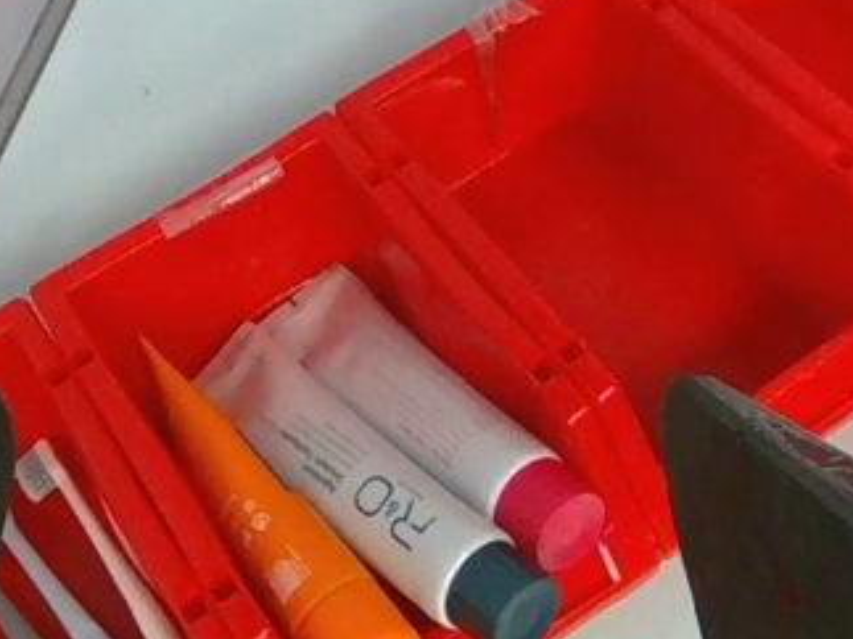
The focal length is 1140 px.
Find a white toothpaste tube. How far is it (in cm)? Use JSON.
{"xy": [439, 553], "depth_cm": 31.6}
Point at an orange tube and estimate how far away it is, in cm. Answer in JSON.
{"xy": [355, 637], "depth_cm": 31.0}
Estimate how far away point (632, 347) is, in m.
0.416
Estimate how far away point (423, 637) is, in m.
0.333
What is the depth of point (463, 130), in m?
0.435
